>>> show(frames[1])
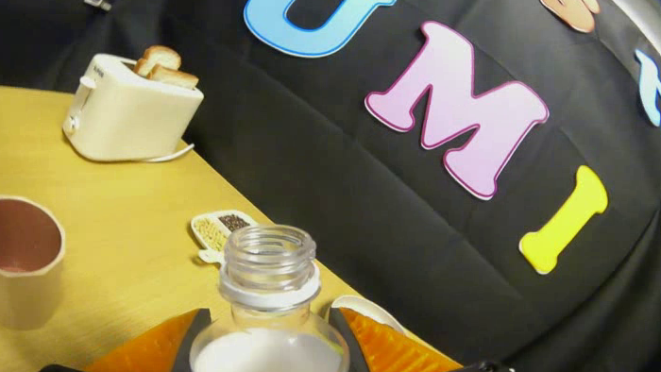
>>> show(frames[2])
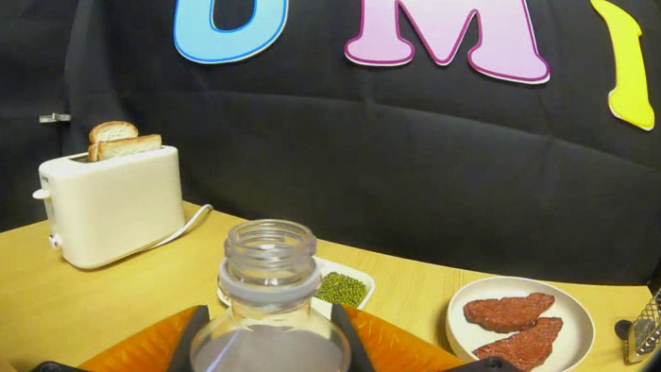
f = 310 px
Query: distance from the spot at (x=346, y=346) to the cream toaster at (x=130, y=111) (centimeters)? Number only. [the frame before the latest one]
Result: 44.6
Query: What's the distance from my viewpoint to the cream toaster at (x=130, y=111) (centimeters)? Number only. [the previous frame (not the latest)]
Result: 37.2
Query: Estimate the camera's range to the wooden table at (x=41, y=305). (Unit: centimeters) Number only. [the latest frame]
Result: 21.4
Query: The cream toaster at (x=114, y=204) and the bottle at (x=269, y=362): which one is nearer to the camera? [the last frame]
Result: bottle
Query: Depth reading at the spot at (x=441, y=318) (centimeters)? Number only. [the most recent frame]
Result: 31.8
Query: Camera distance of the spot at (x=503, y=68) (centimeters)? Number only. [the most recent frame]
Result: 38.9
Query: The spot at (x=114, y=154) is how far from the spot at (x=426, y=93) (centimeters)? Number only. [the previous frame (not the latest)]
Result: 58.8
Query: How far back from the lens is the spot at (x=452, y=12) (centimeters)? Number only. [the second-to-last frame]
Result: 54.7
